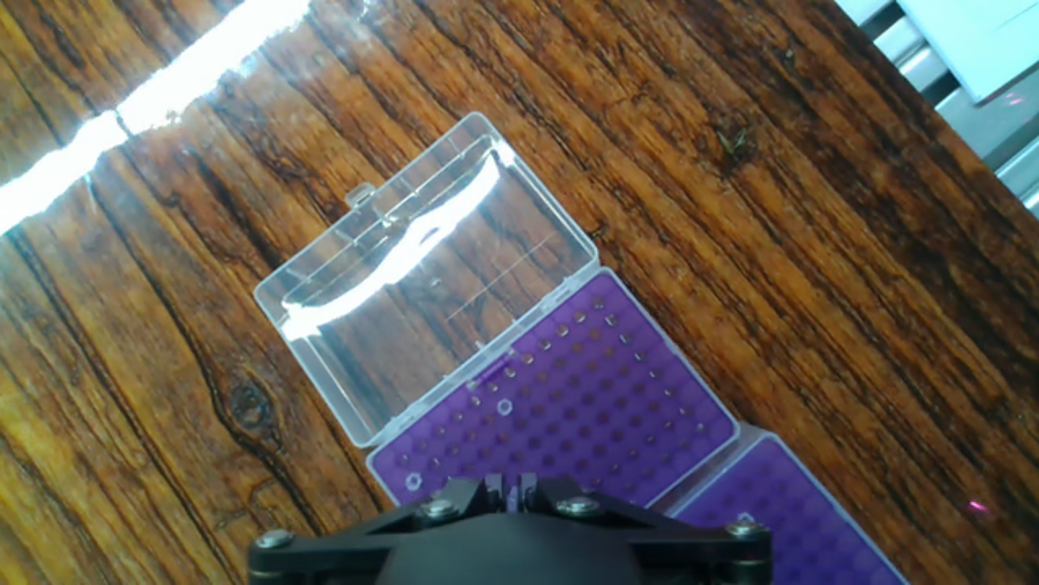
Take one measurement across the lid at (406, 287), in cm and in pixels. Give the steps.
Actual span ≈ 13.5 cm
Edges: (304, 367), (540, 184)
Apparent span = √((540 − 304)² + (367 − 184)²) = 299 px
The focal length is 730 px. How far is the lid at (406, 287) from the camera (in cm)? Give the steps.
Depth = focal length × actual span ÷ apparent span = 730 × 13.5 ÷ 299 = 33.0 cm
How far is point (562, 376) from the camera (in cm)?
28.3
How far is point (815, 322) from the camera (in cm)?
32.2
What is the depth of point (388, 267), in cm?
33.3
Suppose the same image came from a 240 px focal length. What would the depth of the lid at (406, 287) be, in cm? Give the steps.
Depth = focal length × actual span ÷ apparent span = 240 × 13.5 ÷ 299 = 10.8 cm
